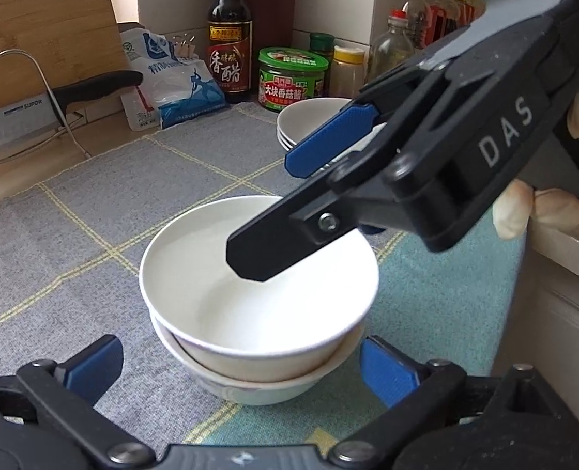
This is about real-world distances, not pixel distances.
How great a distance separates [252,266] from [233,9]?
50.1cm

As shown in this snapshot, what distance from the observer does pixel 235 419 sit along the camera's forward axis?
19.2 centimetres

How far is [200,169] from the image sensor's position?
1.300ft

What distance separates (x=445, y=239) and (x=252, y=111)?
20.14 inches

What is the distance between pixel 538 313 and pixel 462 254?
306 millimetres

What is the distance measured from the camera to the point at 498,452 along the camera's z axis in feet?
0.176

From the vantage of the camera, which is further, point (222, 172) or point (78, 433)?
point (222, 172)

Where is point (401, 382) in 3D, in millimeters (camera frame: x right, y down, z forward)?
(36, 45, 110)

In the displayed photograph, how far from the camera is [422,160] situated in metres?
0.068

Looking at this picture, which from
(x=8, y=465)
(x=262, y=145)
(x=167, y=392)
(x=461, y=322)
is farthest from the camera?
(x=262, y=145)

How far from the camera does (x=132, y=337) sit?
8.78 inches

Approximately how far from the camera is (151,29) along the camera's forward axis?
50.8cm

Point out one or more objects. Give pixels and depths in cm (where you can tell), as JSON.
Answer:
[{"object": "white bowl", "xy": [259, 289]}, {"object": "grey checked cloth", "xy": [40, 263], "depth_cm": 25.9}]

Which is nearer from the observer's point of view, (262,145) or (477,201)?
(477,201)

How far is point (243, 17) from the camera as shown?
498 mm

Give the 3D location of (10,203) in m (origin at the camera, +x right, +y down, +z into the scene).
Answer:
(-0.280, -0.035, 0.315)

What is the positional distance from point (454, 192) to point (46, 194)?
1.267ft

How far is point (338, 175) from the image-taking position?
97mm
